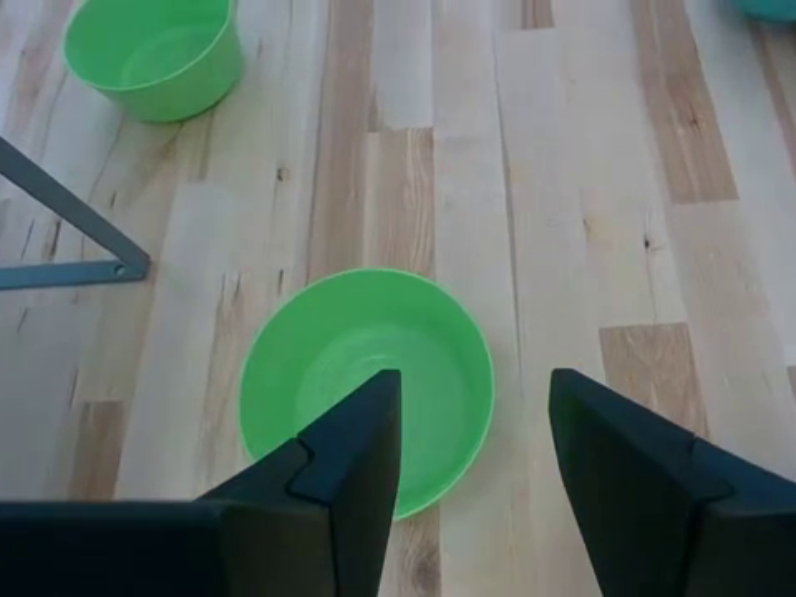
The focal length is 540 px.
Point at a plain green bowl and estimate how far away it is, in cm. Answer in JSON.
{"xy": [151, 48], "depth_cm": 41.1}
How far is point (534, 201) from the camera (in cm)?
32.5
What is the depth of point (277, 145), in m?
0.365
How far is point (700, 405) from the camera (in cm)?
26.8
